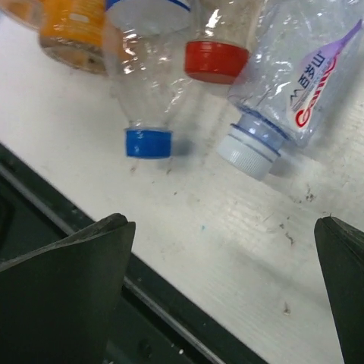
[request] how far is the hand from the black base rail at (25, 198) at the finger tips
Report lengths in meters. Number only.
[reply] 0.289
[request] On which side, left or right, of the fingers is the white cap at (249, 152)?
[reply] right
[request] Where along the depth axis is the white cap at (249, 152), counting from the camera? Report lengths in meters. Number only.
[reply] 0.180
